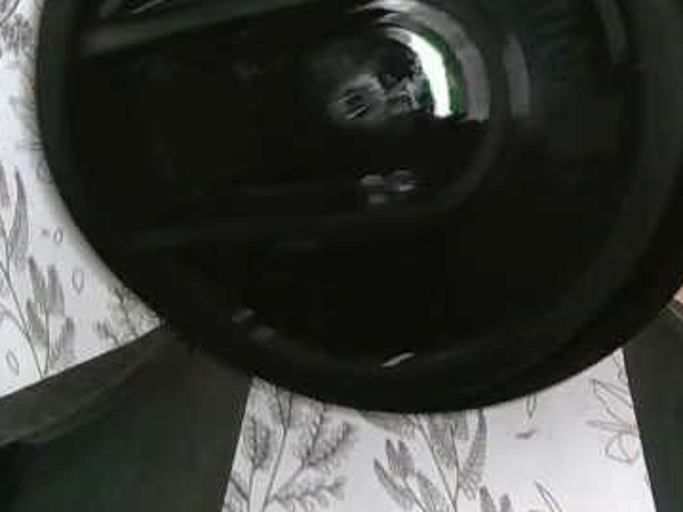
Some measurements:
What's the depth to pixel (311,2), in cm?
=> It's about 7.7cm away.
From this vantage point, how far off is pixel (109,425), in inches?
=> Close to 3.6in.
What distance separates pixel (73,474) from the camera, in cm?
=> About 8.4cm.
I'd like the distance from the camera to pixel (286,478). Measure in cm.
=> It's 22.7cm away.
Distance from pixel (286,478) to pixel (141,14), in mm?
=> approx 171mm
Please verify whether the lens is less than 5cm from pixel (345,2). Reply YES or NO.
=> NO
